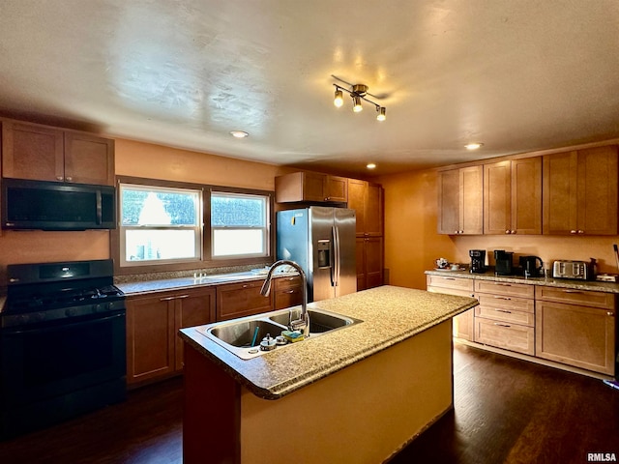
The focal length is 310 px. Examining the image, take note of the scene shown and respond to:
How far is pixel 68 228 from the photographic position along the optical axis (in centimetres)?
264

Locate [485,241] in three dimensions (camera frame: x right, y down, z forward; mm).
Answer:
(2424, 127, 4254)

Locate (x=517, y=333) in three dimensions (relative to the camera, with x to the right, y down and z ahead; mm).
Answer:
(2317, 1135, 3426)

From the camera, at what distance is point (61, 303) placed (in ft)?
7.82

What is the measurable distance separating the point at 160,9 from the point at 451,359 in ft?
9.47

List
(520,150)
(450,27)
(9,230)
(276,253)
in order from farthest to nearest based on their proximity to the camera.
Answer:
(276,253), (520,150), (9,230), (450,27)

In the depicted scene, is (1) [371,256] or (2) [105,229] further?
(1) [371,256]

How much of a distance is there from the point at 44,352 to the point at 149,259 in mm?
1298

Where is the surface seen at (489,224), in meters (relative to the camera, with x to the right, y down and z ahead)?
(2.29, -0.09, 3.92)

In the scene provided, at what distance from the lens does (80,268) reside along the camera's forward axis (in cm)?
290

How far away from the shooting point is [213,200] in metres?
3.91

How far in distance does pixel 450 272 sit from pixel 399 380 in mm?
2504

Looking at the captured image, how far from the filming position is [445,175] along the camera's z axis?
4.32 metres

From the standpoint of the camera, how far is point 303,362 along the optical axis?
4.20ft

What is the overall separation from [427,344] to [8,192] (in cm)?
338

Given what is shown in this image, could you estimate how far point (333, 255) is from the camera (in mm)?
4180

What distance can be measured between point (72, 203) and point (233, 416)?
2.45 metres

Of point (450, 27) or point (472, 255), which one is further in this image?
point (472, 255)

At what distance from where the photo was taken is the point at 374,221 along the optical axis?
5.20m

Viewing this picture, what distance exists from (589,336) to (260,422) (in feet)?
11.1

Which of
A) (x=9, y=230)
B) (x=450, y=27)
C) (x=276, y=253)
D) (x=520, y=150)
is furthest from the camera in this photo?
(x=276, y=253)

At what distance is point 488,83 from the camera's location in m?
1.99

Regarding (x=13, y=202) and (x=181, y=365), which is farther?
(x=181, y=365)
